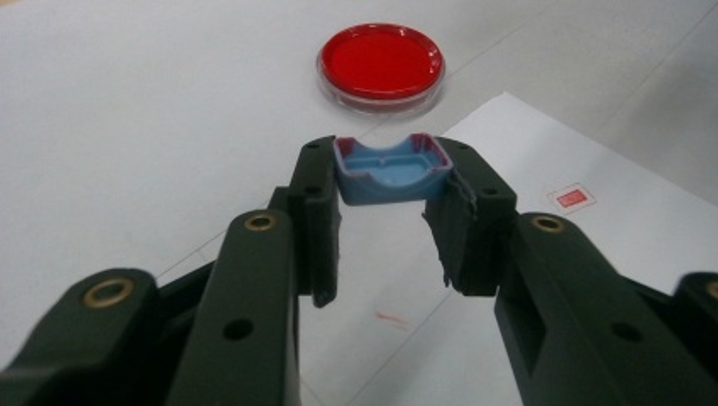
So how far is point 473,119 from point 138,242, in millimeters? approximately 188 millimeters
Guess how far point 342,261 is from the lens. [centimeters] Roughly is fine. approximately 16 centimeters
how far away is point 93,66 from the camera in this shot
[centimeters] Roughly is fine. approximately 24 centimeters
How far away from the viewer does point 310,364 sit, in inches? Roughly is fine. approximately 5 inches
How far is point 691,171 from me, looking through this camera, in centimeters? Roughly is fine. approximately 19 centimeters
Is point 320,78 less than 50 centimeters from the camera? yes
